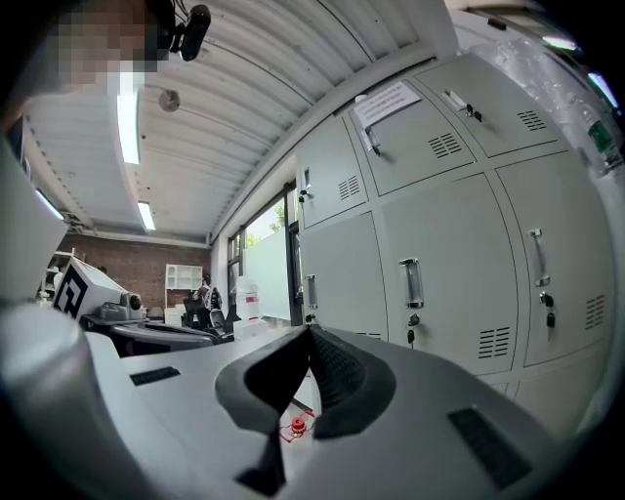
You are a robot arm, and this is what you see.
What's the depth of the spot at pixel (231, 200) in this frame?
Options: 4.5 metres | 0.8 metres | 1.4 metres | 2.5 metres

2.5 metres

Who is nearer to the camera, the spot at pixel (210, 146) or the spot at pixel (350, 159)?
Options: the spot at pixel (210, 146) | the spot at pixel (350, 159)

the spot at pixel (350, 159)

What's the depth to the spot at pixel (377, 316)?
Options: 0.3 metres | 0.5 metres

0.3 metres

Can you tell how far the spot at pixel (193, 164) is from the camera?
Options: 0.9 metres | 1.5 metres

1.5 metres

Quick one: depth of the spot at pixel (248, 302)?
Options: 1.4 metres | 0.2 metres | 0.4 metres | 0.8 metres

1.4 metres

The spot at pixel (316, 308) — depth?
Options: 0.9 metres | 0.4 metres

0.4 metres

